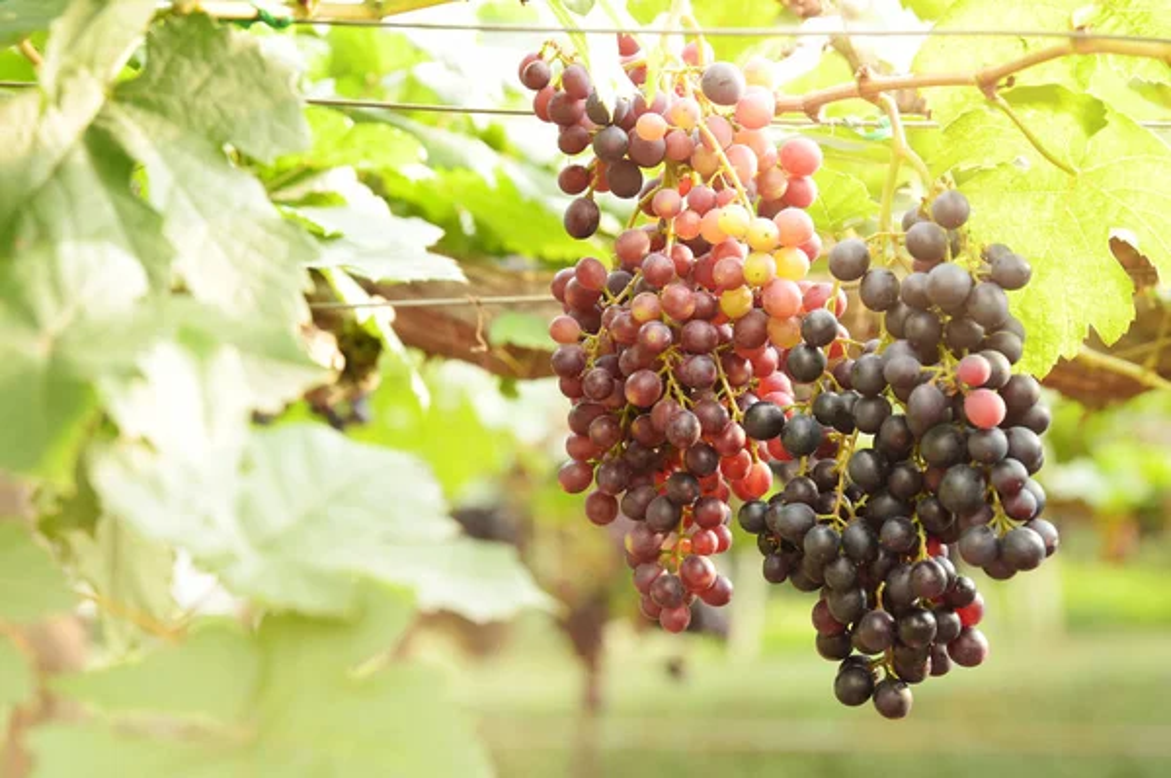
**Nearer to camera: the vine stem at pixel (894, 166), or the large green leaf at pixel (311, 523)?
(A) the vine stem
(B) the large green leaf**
B

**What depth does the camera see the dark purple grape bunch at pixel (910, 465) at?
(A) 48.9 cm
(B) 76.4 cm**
B

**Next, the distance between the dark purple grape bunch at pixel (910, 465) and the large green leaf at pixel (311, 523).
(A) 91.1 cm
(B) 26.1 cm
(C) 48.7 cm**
B

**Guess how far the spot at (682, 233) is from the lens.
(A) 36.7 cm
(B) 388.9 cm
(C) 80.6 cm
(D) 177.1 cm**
C

